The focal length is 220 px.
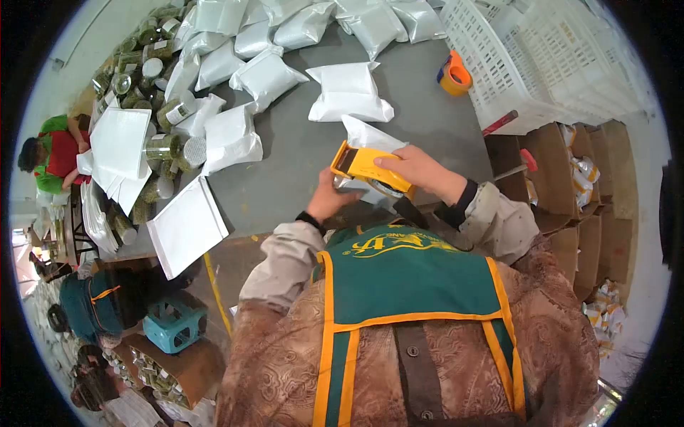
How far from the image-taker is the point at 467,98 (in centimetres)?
57.3

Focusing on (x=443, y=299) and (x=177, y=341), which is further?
(x=177, y=341)

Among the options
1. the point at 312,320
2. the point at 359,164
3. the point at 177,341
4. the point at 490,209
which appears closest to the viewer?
the point at 312,320

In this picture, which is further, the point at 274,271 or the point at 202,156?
the point at 202,156

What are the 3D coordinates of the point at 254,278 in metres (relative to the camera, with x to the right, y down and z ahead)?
(-0.156, 0.113, 0.348)

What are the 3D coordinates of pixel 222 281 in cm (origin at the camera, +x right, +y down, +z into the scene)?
(-81.6, 45.3, 126.3)

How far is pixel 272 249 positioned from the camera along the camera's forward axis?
0.389m

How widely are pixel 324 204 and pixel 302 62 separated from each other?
52.7cm

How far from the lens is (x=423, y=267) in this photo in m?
0.224

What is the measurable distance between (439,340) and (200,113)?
77.3 centimetres

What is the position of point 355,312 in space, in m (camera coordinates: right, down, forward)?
(0.011, 0.094, 0.193)

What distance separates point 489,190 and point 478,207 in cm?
4.0

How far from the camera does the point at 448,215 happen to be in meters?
0.396

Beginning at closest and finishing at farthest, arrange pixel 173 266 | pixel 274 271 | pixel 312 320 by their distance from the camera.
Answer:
pixel 312 320 < pixel 274 271 < pixel 173 266

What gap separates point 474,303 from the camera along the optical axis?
168 mm

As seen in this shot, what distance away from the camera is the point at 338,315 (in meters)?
0.195

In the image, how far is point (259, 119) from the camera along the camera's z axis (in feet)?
1.981

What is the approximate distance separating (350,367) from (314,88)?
678mm

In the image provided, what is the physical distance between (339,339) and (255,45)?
80.8 cm

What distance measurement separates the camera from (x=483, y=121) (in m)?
0.579

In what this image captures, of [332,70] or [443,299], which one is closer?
[443,299]

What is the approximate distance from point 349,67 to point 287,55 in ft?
0.870

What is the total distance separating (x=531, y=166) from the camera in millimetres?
548
